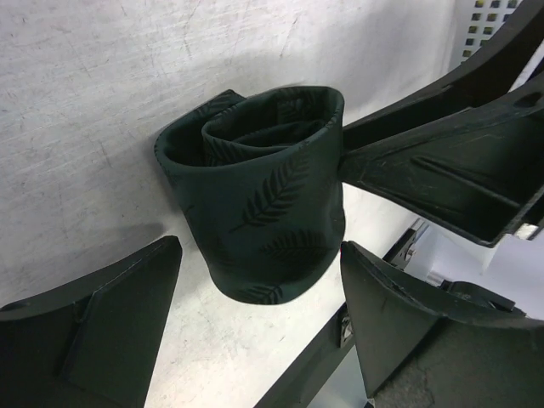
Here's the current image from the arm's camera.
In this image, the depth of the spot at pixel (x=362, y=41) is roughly 22.4 cm.
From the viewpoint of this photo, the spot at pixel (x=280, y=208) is 12.4 cm away.
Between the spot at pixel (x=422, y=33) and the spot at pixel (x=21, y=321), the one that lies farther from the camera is the spot at pixel (x=422, y=33).
